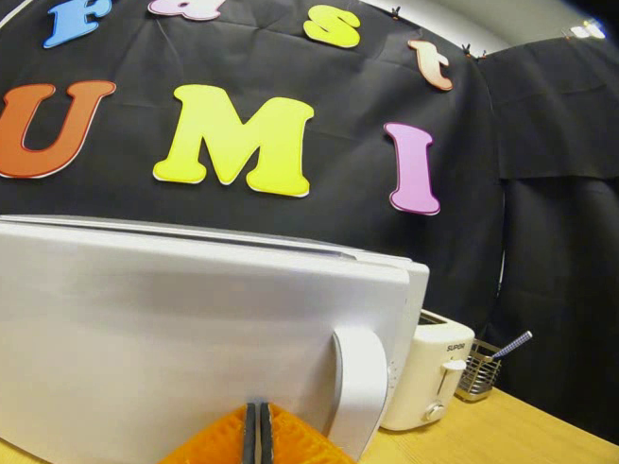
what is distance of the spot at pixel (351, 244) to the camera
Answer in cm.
About 69.1 cm.
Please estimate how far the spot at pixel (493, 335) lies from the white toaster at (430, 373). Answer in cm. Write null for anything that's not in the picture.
About 63.5 cm.
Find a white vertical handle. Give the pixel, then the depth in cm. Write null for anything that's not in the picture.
(359, 387), 12.6 cm
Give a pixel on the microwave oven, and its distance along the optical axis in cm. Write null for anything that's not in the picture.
(160, 335), 11.9 cm
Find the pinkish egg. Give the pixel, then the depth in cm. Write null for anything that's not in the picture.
null
